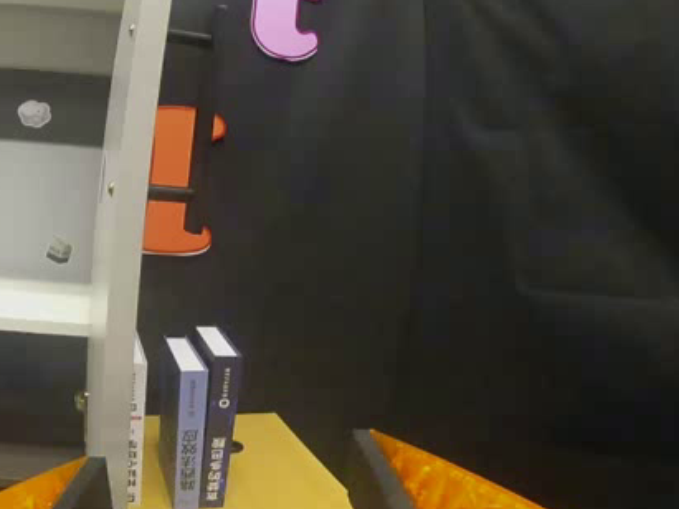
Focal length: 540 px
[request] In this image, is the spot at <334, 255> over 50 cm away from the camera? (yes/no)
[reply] yes
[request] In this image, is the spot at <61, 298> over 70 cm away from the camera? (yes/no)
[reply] no
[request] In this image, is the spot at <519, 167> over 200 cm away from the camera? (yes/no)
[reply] no
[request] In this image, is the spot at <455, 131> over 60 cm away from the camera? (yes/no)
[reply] yes
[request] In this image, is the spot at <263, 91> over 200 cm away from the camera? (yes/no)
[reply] no
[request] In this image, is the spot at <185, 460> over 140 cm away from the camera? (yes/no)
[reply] no
